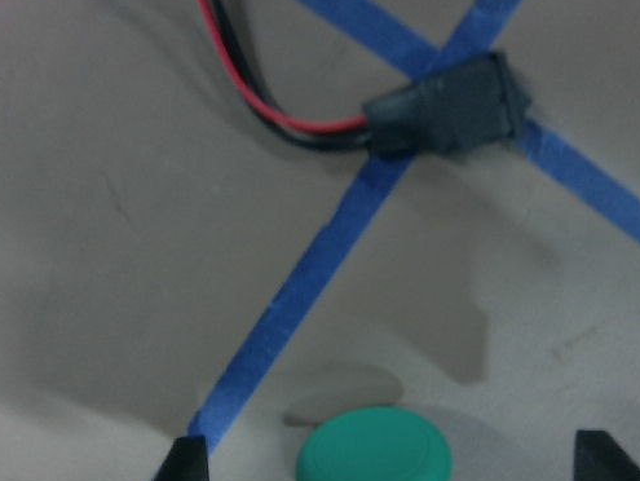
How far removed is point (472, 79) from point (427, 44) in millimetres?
18

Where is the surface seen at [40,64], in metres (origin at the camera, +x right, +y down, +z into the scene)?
(-0.064, -0.041, 0.140)

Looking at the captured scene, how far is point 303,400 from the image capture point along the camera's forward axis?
167mm

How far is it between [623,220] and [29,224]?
0.512 feet

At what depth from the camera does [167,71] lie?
0.143 m

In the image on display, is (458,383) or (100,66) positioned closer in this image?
(100,66)

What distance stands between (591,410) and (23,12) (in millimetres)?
185

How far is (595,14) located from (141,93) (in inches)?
4.54

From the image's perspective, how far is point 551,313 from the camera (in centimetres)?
16.9

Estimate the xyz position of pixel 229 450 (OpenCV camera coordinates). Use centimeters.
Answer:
(-2.5, 5.8, 16.8)

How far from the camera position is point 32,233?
0.148 meters

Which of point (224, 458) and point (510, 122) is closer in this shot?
point (510, 122)

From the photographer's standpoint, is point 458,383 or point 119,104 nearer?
point 119,104

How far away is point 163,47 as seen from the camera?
0.142m

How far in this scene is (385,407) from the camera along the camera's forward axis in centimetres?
16.2

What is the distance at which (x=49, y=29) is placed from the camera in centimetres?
13.8

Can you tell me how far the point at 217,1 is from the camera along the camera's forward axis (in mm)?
139

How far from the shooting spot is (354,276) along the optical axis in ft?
0.525

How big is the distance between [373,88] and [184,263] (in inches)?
2.56

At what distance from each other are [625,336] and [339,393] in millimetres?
85

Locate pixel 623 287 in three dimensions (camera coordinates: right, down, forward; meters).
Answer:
(0.087, 0.014, 0.169)
